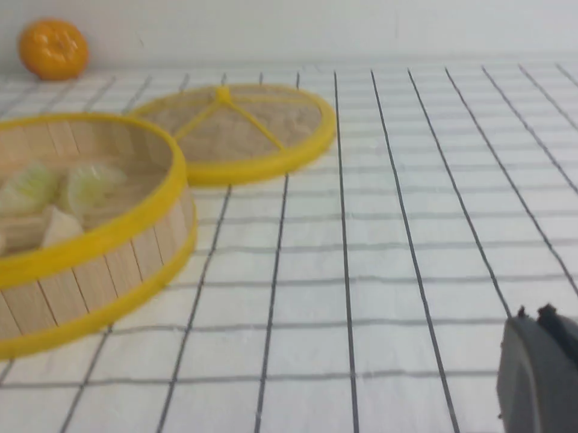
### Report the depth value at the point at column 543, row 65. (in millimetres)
roughly 675 millimetres

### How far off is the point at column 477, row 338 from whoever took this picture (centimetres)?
roughly 29.9 centimetres

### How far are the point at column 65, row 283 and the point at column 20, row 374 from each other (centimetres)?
roughly 5.6 centimetres

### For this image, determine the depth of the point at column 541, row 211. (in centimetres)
roughly 40.0 centimetres

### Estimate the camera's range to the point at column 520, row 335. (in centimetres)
roughly 9.7 centimetres

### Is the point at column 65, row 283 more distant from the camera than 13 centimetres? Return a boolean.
true

